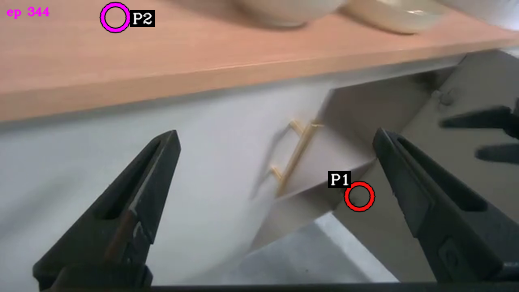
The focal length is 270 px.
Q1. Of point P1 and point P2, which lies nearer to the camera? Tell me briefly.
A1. Point P2 is closer.

